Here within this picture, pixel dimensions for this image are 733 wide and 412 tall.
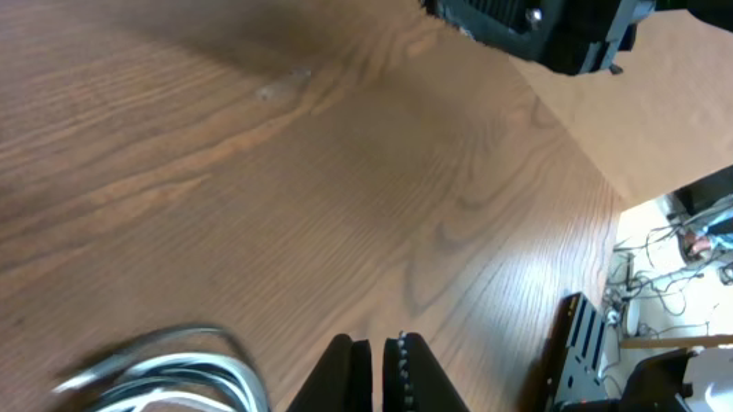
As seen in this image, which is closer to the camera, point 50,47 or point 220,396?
point 220,396

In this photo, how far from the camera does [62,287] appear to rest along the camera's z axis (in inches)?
11.15

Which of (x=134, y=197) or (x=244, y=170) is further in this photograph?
(x=244, y=170)

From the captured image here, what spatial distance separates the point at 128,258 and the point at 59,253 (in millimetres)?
40

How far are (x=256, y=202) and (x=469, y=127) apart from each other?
0.37m

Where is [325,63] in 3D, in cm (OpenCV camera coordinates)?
(-4.8, -16.6, 52.0)

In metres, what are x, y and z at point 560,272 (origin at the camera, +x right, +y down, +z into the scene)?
(0.271, 0.093, 0.616)

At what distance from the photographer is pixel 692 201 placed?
10.966ft

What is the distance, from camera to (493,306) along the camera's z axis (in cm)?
50.5

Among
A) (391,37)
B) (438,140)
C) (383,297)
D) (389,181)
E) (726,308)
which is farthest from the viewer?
(726,308)

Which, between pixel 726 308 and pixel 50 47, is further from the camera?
pixel 726 308

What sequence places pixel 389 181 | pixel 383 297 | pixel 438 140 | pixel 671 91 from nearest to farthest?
pixel 383 297 → pixel 389 181 → pixel 438 140 → pixel 671 91

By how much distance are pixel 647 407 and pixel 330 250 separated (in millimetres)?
293

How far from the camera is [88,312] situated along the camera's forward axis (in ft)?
0.94

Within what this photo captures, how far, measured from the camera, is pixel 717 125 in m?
0.72

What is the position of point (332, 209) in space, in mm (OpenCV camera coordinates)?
(-33, 3, 433)

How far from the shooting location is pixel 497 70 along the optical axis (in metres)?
0.78

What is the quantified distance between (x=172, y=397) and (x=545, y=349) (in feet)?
1.36

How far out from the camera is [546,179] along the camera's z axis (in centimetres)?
71.1

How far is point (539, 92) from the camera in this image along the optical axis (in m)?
0.84

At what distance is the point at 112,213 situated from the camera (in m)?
0.32

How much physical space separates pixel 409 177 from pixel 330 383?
0.46m

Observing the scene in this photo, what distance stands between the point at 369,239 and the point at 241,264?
0.440ft
